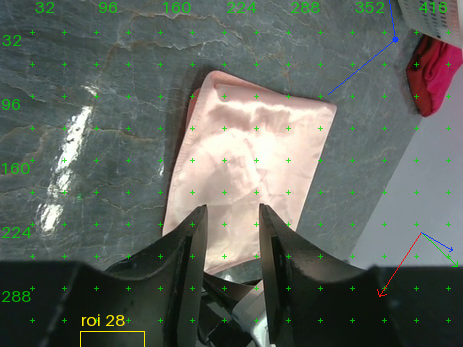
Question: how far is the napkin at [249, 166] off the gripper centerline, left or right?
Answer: 1.9cm right

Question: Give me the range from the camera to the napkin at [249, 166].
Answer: 33.2cm

